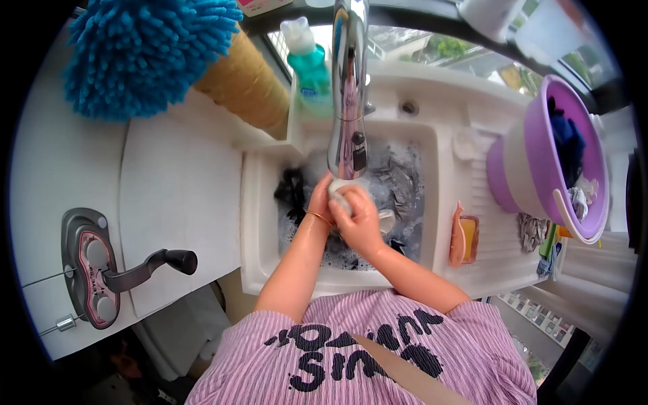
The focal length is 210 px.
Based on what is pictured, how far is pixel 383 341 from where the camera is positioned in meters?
0.23

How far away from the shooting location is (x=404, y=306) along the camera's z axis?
0.30 metres

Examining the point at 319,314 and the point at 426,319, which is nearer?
the point at 426,319

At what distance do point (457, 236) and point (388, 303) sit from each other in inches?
10.04

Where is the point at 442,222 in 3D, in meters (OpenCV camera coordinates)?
(0.291, 0.050, 0.464)

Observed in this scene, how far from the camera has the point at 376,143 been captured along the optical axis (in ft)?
1.83

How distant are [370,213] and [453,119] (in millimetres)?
369

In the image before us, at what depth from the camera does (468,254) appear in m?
0.44

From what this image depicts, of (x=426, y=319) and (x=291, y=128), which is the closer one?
(x=426, y=319)

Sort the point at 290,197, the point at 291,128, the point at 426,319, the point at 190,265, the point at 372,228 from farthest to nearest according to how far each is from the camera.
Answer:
1. the point at 290,197
2. the point at 291,128
3. the point at 372,228
4. the point at 426,319
5. the point at 190,265

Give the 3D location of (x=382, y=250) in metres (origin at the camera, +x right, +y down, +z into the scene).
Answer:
(0.101, 0.089, 0.366)

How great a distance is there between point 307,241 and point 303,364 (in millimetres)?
268

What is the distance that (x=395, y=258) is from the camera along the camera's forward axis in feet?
1.18

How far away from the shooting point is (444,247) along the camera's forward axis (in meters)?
0.46

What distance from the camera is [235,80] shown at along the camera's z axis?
0.832 feet

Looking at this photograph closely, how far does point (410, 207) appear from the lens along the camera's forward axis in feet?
1.80

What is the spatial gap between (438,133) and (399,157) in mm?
135

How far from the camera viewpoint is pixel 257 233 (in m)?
0.52

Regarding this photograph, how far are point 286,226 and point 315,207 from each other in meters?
0.18

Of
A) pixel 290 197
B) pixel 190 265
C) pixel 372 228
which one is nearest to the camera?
pixel 190 265

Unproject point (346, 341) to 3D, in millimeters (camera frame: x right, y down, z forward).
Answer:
(25, 178, 222)

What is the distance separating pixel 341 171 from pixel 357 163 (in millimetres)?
34

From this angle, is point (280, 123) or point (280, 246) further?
point (280, 246)
